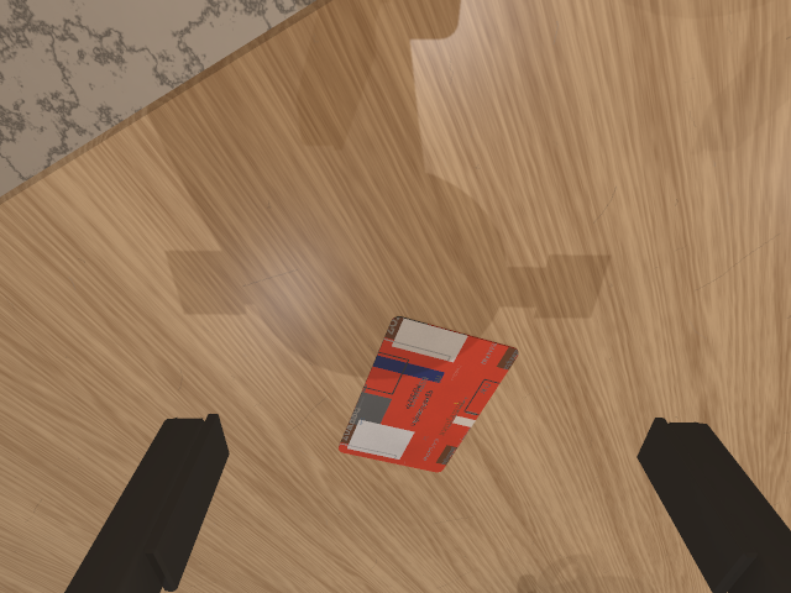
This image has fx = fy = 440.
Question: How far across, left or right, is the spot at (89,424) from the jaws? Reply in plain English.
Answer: About 5.9 inches to the left, I think.

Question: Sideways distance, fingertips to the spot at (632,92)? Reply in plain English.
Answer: I'd say 2.3 inches to the right.

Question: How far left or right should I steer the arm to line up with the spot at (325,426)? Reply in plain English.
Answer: My estimate is 1.6 inches to the left.

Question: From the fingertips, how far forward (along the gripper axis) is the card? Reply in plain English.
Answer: About 2.8 inches, forward only.

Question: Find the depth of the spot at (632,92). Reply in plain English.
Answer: Somewhere near 4.9 inches.

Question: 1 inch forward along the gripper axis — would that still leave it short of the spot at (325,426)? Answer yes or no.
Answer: yes

